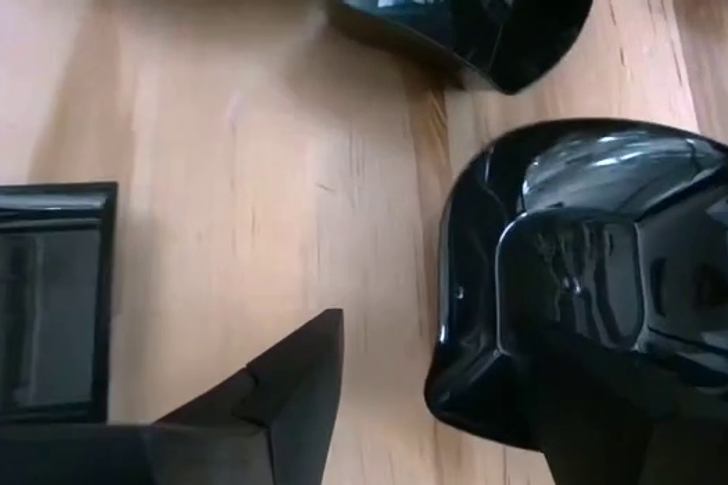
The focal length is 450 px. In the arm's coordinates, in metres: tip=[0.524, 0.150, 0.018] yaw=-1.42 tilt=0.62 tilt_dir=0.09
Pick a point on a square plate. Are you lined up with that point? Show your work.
Square plate: at (22, 304)
Spot straight below the gripper: (434, 323)
Error right in the image ≈ -0.102 m
Error up in the image ≈ 0.004 m
Image right, in the arm's axes = (cos(yaw), sin(yaw)) = (cos(-1.42), sin(-1.42)) = (0.150, -0.989)
Image up, in the arm's axes = (-sin(yaw), cos(yaw)) = (0.989, 0.150)
Move = error right × image right + error up × image up = -0.102 × (0.150, -0.989) + 0.004 × (0.989, 0.150) = (-0.011, 0.101) m
New position = tip + move = (0.524, 0.150) + (-0.011, 0.101) = (0.513, 0.251) m
Length of the move = √((-0.011)² + 0.101²) = 0.102 m
Lined up (within 0.02 m)? 0.102 ≥ 0.02, so no
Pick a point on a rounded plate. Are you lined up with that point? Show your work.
Rounded plate: at (633, 180)
Spot straight below the gripper: (434, 323)
Error right in the image ≈ 0.050 m
Error up in the image ≈ 0.036 m
Image right, in the arm's axes = (cos(yaw), sin(yaw)) = (cos(-1.42), sin(-1.42)) = (0.150, -0.989)
Image up, in the arm's axes = (-sin(yaw), cos(yaw)) = (0.989, 0.150)
Move = error right × image right + error up × image up = 0.050 × (0.150, -0.989) + 0.036 × (0.989, 0.150) = (0.043, -0.044) m
New position = tip + move = (0.524, 0.150) + (0.043, -0.044) = (0.567, 0.106) m
Length of the move = √(0.043² + (-0.044)²) = 0.062 m
Lined up (within 0.02 m)? 0.062 ≥ 0.02, so no
